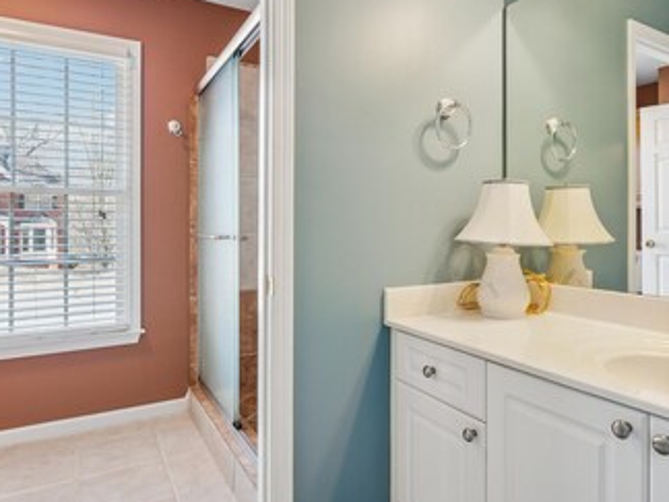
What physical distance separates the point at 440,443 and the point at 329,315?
51 cm

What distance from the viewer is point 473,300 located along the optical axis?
70.3 inches

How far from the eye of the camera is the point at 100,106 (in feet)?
9.54

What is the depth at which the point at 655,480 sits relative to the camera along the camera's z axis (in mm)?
855

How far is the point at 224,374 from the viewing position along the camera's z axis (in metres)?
2.65

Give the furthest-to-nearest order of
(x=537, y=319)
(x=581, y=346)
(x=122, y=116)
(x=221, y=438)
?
(x=122, y=116)
(x=221, y=438)
(x=537, y=319)
(x=581, y=346)

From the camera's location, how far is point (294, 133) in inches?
59.5

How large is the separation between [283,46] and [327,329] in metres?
0.86

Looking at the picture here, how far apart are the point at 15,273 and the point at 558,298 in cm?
265

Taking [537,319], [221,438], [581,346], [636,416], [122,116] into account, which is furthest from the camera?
[122,116]

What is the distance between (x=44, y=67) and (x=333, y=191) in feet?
6.72

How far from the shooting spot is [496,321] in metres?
1.62

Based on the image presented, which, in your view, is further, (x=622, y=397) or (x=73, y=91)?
(x=73, y=91)

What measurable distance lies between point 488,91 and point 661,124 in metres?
0.62

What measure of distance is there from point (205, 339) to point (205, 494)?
0.96 m

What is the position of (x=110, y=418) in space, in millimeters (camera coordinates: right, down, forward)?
(-1217, 935, 2963)

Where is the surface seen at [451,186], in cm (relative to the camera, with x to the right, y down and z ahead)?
(44, -24, 180)

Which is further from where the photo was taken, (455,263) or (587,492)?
(455,263)

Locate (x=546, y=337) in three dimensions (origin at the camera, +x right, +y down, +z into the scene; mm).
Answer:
(619, 249, 1375)

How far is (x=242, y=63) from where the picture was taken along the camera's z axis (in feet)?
7.85

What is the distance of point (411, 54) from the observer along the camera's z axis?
66.7 inches

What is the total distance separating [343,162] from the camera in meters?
1.60

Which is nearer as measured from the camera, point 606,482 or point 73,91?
point 606,482
